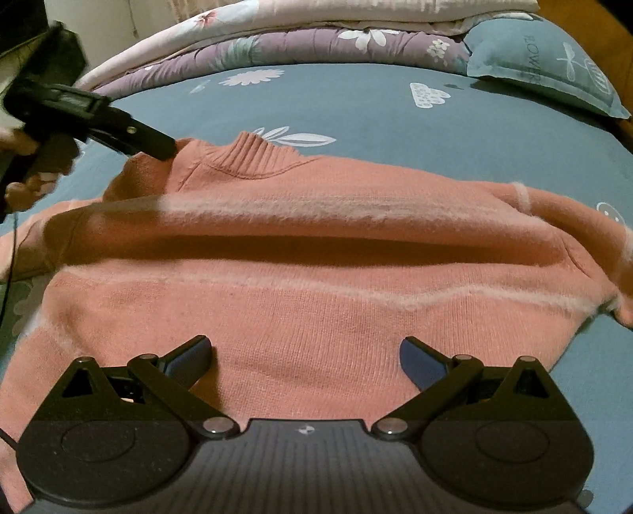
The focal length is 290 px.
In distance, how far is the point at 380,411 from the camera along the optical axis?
125 millimetres

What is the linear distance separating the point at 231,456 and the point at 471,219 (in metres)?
0.175

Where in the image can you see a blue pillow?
(546, 67)

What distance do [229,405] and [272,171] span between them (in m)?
0.186

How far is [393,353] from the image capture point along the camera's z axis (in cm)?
14.2

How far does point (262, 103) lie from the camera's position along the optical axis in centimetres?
41.6

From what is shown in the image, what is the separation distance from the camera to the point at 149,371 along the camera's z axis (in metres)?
0.076

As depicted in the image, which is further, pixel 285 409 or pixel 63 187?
pixel 63 187

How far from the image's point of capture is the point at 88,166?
387mm

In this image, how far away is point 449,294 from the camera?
15.7cm

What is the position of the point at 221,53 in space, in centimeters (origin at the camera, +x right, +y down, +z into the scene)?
(-24.8, -62.4, 64.0)

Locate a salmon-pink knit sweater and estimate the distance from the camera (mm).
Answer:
(317,316), 160 mm

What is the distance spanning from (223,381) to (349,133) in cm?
28.8

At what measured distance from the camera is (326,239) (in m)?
0.184

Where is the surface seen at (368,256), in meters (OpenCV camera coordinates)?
(0.037, -0.009, 0.181)

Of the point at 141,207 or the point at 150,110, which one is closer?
the point at 141,207

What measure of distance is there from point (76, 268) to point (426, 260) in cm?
29.1

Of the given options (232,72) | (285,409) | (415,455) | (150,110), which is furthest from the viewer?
(232,72)

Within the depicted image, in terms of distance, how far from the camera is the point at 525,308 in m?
0.143

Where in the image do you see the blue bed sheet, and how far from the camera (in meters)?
(356, 107), 0.365 meters
